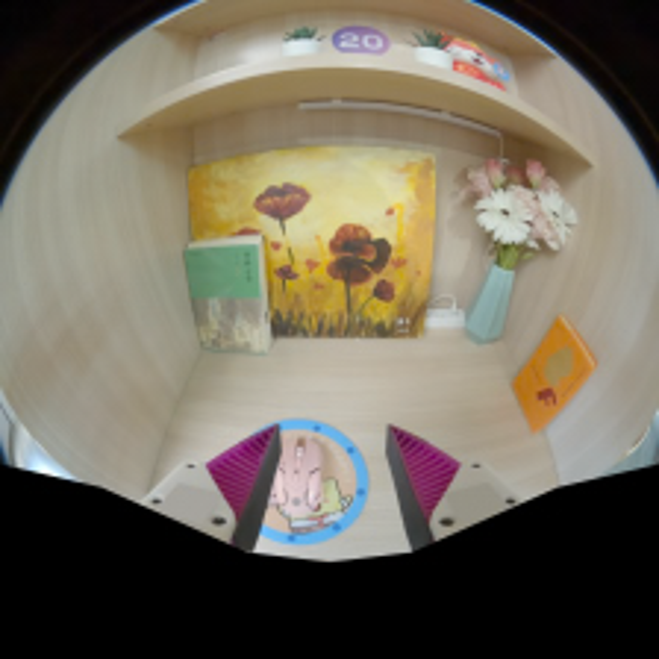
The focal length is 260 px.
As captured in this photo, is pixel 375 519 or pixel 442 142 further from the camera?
pixel 442 142

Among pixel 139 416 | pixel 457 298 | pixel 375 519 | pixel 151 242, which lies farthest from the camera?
pixel 457 298

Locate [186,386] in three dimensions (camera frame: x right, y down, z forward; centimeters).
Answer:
(-30.2, 12.3, 47.3)

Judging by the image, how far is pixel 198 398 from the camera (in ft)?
1.479

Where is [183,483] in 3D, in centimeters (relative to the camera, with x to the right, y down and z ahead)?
(-5.9, 6.3, 7.6)

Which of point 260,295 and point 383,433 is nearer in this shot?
point 383,433

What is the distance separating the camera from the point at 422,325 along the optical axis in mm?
539

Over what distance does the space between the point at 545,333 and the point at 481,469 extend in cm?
47.8

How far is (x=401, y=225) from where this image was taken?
0.442 m

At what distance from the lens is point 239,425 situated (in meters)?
0.411

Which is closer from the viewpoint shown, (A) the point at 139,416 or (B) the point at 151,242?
(A) the point at 139,416

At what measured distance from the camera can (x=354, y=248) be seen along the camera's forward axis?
1.546ft

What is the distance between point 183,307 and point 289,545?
1.567ft

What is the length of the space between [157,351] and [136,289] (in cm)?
12.1

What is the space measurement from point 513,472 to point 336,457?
317 millimetres

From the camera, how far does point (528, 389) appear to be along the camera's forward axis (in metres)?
0.382

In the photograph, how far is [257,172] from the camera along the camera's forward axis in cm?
40.7

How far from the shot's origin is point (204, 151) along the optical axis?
0.399 metres

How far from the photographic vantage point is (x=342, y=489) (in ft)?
1.063

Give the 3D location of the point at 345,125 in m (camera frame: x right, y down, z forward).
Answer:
(0.030, -0.389, 0.375)

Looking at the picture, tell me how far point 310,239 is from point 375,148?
0.711ft

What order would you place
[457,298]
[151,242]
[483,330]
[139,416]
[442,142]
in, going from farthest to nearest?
[457,298]
[483,330]
[442,142]
[151,242]
[139,416]

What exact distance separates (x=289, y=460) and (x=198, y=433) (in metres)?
0.182
